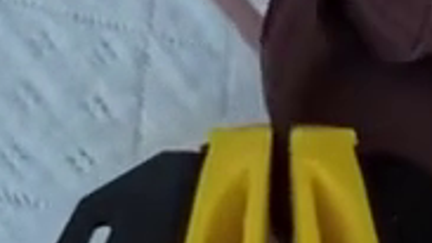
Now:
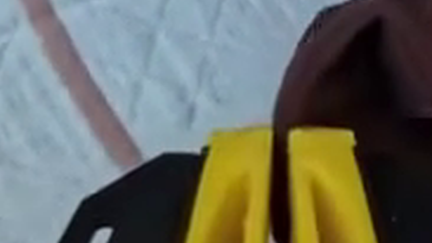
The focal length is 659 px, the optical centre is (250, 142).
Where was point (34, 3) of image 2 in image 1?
out of view
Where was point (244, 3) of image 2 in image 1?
out of view
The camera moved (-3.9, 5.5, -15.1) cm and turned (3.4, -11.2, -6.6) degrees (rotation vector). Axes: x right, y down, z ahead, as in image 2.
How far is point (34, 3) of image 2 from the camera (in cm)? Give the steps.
Same point in image 1: out of view, so can't triangulate
Depth by eye ≈ 29.2 cm
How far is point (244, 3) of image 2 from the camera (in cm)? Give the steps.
Same point in image 1: out of view, so can't triangulate
Depth by eye ≈ 32.9 cm
